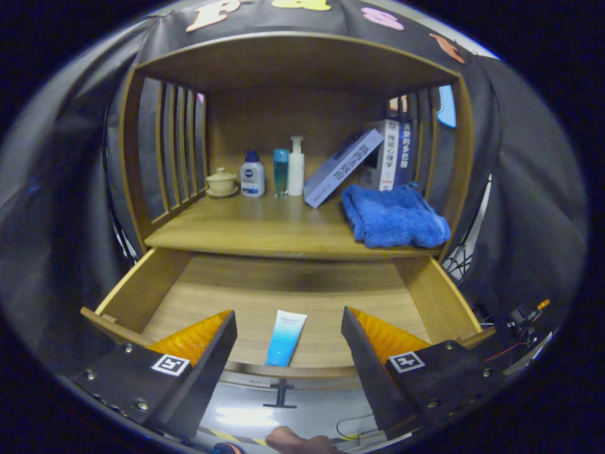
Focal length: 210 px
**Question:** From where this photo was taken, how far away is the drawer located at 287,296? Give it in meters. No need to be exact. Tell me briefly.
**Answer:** Approximately 0.36 meters.

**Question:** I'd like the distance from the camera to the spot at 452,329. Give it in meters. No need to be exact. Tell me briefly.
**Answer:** Approximately 0.21 meters.

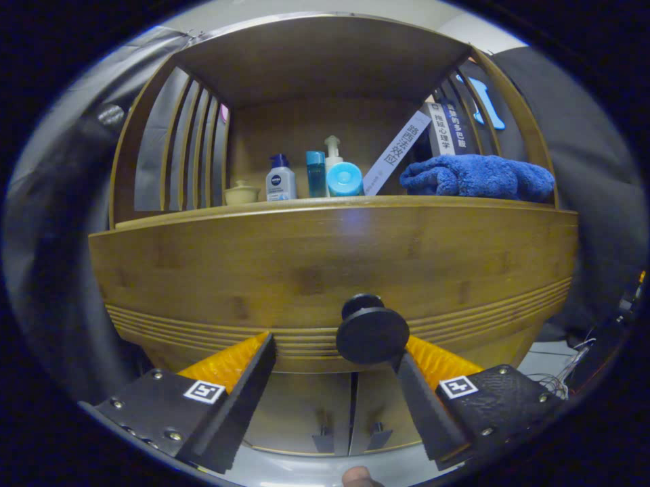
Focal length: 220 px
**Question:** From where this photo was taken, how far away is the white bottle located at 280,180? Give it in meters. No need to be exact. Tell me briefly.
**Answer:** Approximately 0.42 meters.

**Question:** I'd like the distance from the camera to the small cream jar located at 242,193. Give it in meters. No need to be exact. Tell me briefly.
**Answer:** Approximately 0.42 meters.

